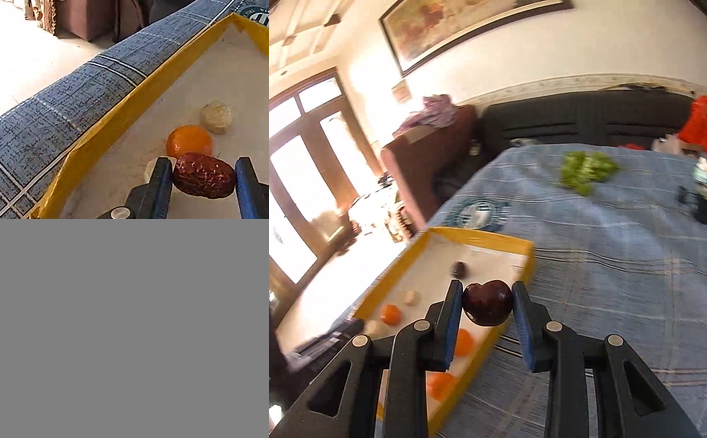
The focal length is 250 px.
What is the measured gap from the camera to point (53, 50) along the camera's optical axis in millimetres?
1445

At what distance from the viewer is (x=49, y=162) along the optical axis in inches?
7.26

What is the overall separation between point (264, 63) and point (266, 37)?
0.111 feet

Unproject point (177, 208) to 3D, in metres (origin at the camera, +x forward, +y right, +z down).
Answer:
(0.170, 0.028, 0.071)

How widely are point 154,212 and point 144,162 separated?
0.361 feet

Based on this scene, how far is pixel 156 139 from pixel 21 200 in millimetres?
119

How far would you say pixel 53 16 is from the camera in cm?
144.8

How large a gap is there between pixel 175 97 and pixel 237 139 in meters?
0.068

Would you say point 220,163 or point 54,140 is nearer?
point 220,163

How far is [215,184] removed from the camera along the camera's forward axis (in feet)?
0.332

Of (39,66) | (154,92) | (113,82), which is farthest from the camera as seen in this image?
(39,66)

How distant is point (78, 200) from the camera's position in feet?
0.557

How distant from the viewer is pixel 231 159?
0.197m

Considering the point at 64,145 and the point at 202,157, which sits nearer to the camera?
the point at 202,157

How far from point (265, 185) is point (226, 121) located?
123 mm

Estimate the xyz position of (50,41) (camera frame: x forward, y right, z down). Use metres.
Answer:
(1.497, -0.542, -0.408)

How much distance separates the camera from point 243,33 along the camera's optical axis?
0.286 metres

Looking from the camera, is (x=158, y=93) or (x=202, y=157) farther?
(x=158, y=93)

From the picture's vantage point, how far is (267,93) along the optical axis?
0.246 m

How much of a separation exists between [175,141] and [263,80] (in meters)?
0.150

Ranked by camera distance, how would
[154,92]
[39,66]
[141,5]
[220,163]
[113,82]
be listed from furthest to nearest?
[39,66]
[141,5]
[113,82]
[154,92]
[220,163]

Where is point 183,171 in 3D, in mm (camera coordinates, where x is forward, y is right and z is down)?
(109, 21, 27)

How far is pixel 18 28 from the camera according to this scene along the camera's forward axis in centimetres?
159.1
